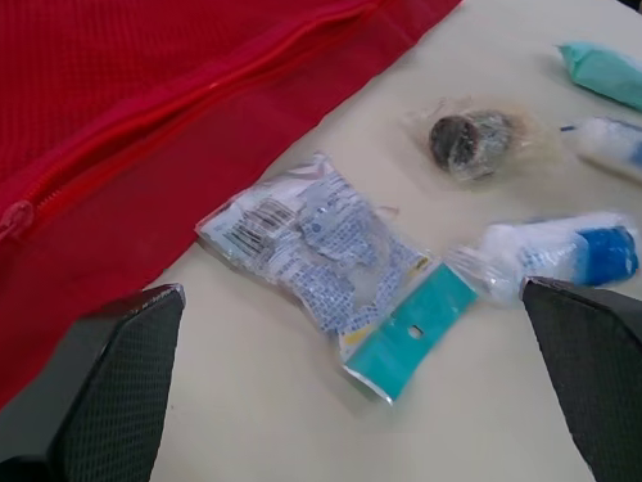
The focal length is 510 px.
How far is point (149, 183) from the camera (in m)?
0.190
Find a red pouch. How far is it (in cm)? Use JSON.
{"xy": [94, 88], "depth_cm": 20.9}
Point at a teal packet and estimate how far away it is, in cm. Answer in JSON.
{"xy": [598, 68], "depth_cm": 38.5}
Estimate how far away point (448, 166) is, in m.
0.262
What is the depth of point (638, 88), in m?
0.386
